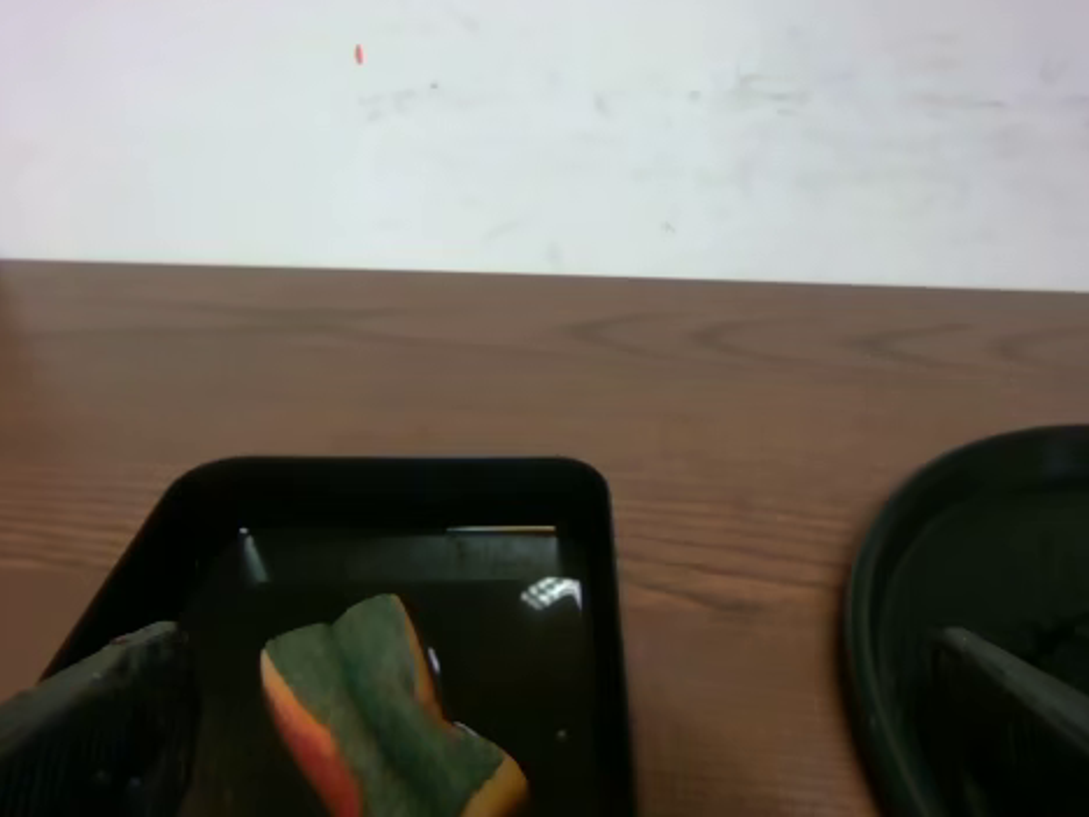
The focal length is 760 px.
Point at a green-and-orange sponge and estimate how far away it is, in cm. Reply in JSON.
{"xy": [392, 762], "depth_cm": 22.3}
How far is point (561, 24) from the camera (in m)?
0.517
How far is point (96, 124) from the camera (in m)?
0.579
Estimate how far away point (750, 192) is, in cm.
56.8
